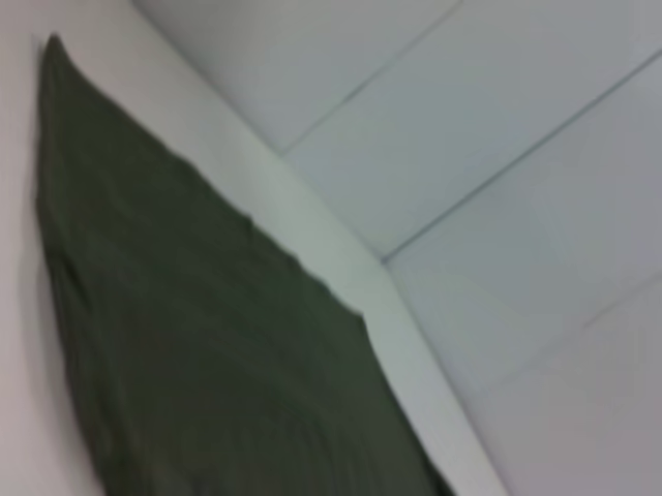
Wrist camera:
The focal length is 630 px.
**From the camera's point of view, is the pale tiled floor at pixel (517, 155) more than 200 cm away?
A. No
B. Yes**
A.

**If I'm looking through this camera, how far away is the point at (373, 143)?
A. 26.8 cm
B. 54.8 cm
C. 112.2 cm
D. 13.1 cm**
C.

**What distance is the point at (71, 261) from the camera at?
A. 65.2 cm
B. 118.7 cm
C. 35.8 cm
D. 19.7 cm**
C.

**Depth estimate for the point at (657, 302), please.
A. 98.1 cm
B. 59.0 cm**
A.

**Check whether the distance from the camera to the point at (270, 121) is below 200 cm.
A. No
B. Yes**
B.

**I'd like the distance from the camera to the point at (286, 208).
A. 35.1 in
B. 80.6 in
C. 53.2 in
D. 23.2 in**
A.

